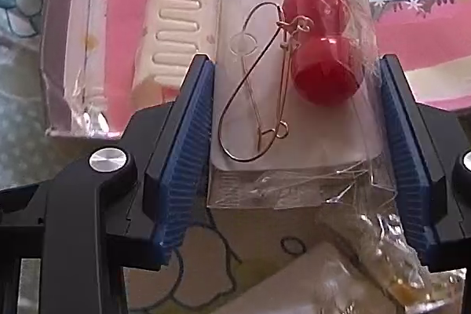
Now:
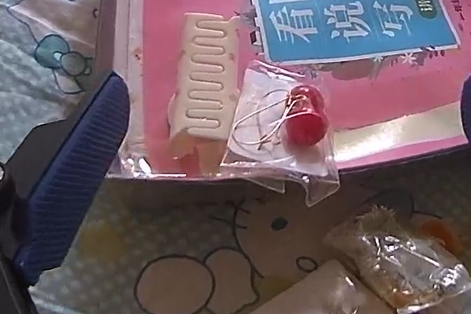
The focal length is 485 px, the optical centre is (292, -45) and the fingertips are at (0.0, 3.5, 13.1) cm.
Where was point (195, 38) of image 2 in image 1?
out of view
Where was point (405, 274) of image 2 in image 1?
[413, 263]
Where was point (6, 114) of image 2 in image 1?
out of view
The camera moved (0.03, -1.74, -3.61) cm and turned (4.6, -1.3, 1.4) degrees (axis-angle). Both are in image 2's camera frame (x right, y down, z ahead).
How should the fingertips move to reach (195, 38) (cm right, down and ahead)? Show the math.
Match in image 1: out of view, so can't triangulate
Depth by eye ≈ 21.9 cm
Right of the camera = (x - centre x) * depth / focal length = (195 - 292) * 21.9 / 485 = -4.4 cm
Down from the camera = (y - centre y) * depth / focal length = (38 - (-45)) * 21.9 / 485 = 3.7 cm
Offset = (right, down, depth) - fingertips = (-4.4, 3.7, 21.9) - (0.0, 3.5, 13.1) = (-4.4, 0.2, 8.8) cm
Between the fingers? no
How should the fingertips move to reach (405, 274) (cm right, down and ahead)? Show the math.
Match in image 1: (413, 263)
Lens distortion: too large to triangulate
Depth by eye ≈ 15.5 cm
Right of the camera ≈ 4.4 cm
Down from the camera ≈ 12.4 cm
Offset = (right, down, depth) - fingertips = (4.4, 12.4, 15.5) - (0.0, 3.5, 13.1) = (4.4, 8.9, 2.4) cm
Between the fingers? no
